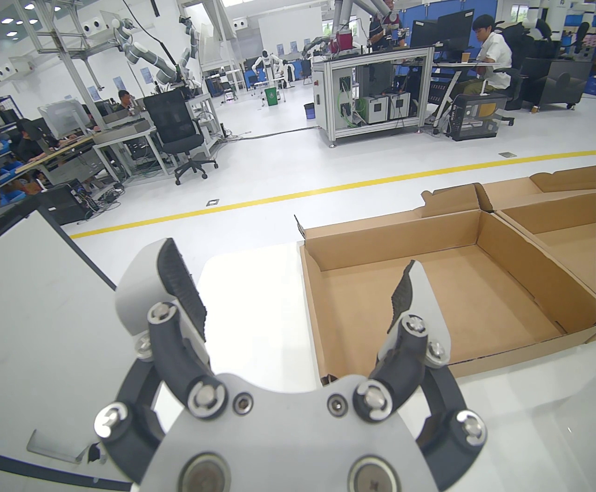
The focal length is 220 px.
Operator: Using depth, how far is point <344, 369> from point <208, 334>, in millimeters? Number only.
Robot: 216
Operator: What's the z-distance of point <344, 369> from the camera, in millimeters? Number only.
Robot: 262
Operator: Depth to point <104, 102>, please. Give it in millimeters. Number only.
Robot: 3374
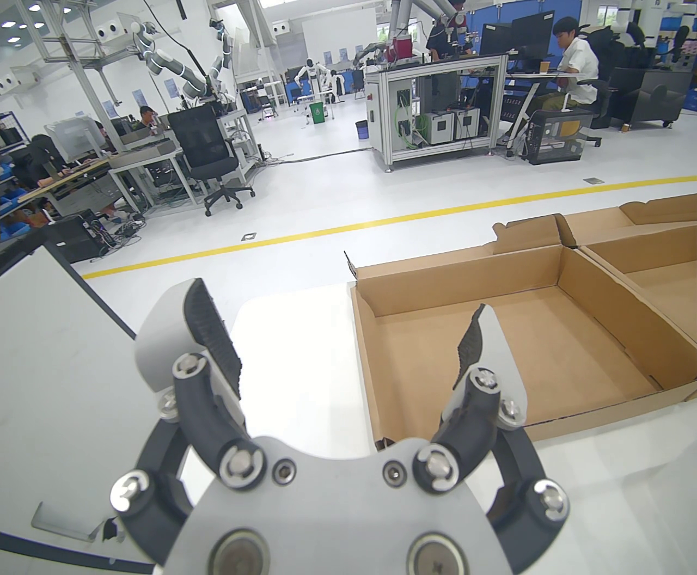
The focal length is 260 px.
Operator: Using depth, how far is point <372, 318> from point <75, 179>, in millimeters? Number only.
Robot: 4214
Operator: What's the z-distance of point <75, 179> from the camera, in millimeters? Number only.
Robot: 2831
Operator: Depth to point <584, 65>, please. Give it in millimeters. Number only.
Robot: 2134
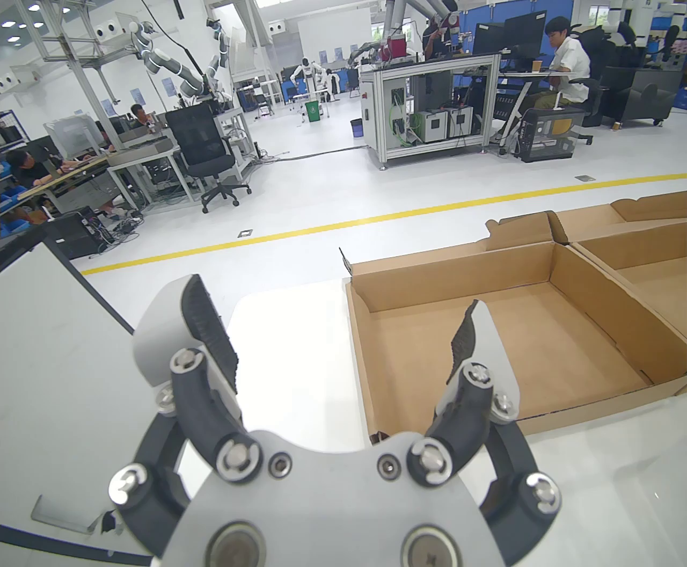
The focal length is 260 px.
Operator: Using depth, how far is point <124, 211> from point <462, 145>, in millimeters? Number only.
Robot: 4199
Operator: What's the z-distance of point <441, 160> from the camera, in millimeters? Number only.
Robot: 2796
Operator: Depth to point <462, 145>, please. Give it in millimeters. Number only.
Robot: 2781
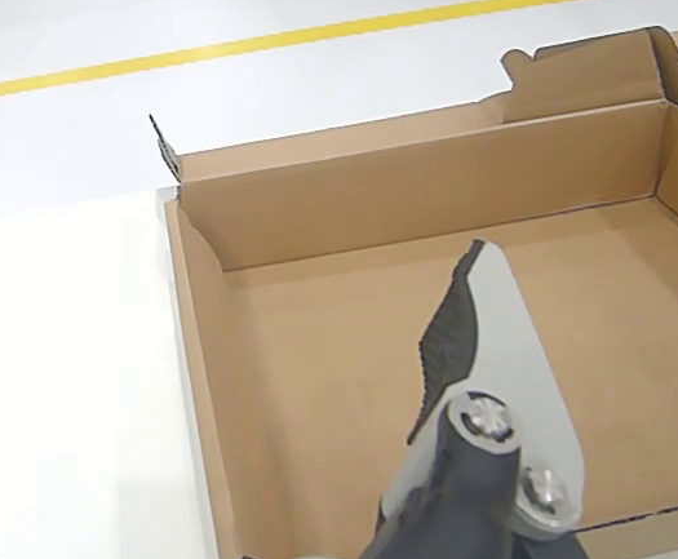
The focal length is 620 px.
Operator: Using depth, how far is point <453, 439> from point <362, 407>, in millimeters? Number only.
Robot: 264
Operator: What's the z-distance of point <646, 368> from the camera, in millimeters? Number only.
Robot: 375
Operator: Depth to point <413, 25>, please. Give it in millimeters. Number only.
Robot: 2110
